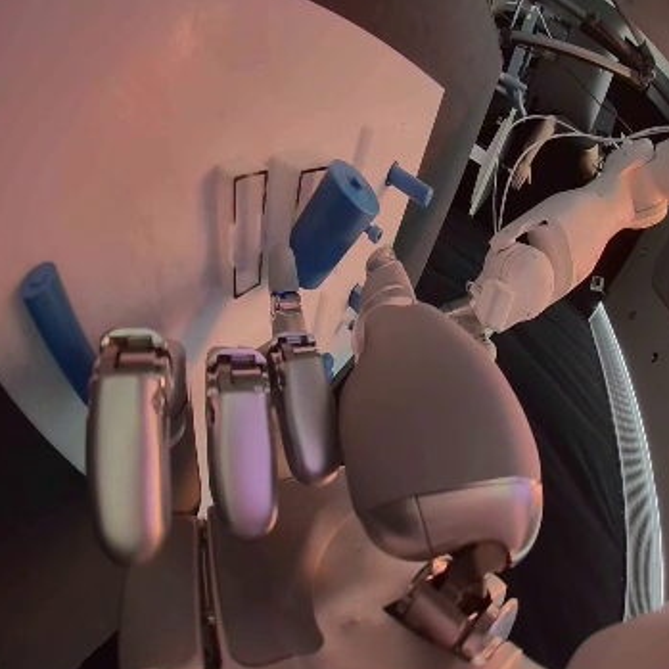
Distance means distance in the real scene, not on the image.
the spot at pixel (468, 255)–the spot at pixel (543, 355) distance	0.750 metres.
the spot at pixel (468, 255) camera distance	1.639 metres.
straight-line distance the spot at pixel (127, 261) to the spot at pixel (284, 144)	0.088 metres.
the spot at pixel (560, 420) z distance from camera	1.082 metres.
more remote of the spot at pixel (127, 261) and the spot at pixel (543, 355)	The spot at pixel (543, 355).
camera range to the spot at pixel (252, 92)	0.089 metres.
